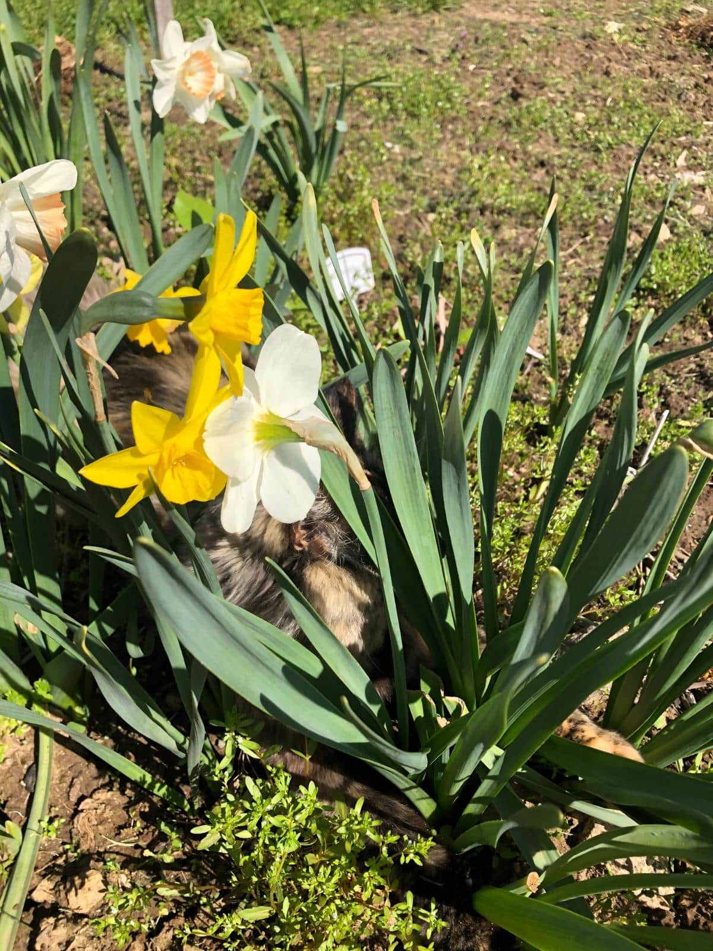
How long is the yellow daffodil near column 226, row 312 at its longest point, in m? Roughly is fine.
0.08
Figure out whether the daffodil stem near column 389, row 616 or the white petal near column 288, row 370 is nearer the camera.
white petal
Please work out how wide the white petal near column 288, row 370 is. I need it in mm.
25
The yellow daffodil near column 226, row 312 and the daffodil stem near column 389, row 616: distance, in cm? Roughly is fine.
19
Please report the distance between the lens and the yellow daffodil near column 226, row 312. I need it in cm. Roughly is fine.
39
